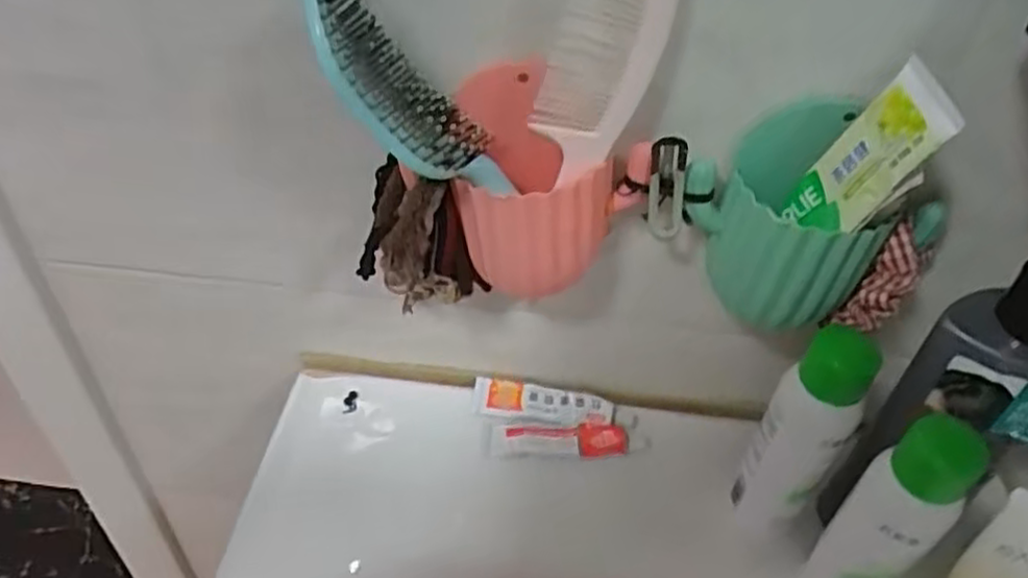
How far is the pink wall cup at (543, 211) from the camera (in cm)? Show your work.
Endpoints: (529, 60), (529, 298)
Physical size ≈ 12.9 cm
Size in the image = 298 − 60 = 238 px
Focal length ≈ 780 px
Distance = focal length × physical size / size in the image = 780 × 12.9 / 238 = 42.3 cm
